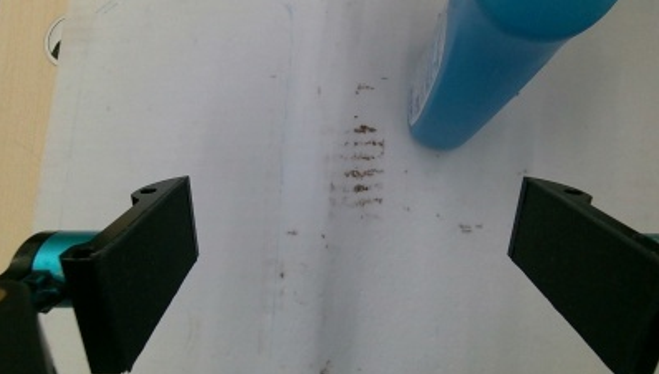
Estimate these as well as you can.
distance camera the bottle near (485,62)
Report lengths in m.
Approx. 0.145 m
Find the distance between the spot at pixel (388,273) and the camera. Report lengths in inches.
Approx. 10.3 in
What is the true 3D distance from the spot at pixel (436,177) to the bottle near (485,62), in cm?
Approx. 13.1 cm
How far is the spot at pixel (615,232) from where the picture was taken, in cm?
Approx. 7.0 cm
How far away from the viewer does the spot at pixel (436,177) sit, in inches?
Approx. 10.5 in
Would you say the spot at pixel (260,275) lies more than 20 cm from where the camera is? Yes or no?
Yes
